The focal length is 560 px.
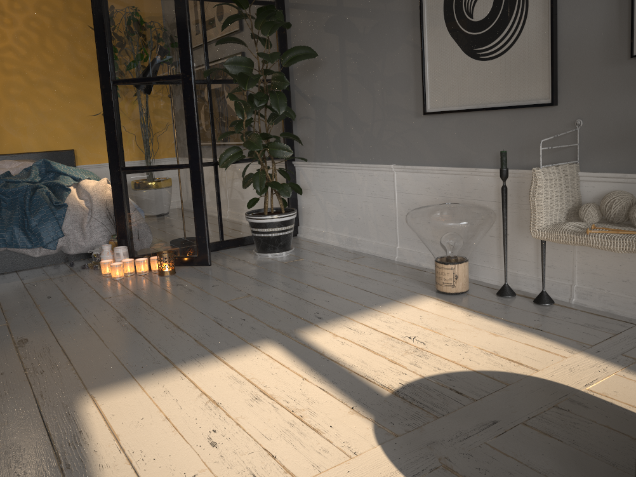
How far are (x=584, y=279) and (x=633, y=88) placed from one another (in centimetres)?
84

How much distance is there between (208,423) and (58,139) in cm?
502

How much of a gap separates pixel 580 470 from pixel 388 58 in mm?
2527

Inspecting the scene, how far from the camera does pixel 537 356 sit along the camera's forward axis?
2040 millimetres

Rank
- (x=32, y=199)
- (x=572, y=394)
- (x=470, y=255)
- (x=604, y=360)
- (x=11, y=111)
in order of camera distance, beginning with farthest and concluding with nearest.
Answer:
1. (x=11, y=111)
2. (x=32, y=199)
3. (x=470, y=255)
4. (x=604, y=360)
5. (x=572, y=394)

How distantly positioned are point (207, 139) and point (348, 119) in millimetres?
1025

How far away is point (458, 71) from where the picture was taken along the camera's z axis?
112 inches

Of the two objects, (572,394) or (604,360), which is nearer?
(572,394)

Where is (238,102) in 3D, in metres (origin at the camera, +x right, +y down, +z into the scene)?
(-0.48, -0.83, 3.38)

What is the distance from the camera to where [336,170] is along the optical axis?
3.94 meters

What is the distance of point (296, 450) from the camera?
1.56 m

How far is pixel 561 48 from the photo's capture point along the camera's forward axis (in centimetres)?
240

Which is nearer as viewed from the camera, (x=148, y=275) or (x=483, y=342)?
(x=483, y=342)

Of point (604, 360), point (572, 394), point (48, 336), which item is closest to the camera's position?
point (572, 394)

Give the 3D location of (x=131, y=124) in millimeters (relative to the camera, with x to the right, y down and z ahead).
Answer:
(-1192, -731, 3551)

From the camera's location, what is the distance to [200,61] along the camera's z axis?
386cm

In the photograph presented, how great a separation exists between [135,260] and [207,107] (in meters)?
1.19

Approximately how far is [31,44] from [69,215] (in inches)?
107

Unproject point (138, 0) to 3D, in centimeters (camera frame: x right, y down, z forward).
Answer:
(-111, -146, 338)

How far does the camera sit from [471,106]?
2823mm

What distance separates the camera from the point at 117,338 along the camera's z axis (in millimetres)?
2473

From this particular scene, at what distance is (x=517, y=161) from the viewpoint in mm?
2686

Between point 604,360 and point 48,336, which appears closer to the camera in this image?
point 604,360
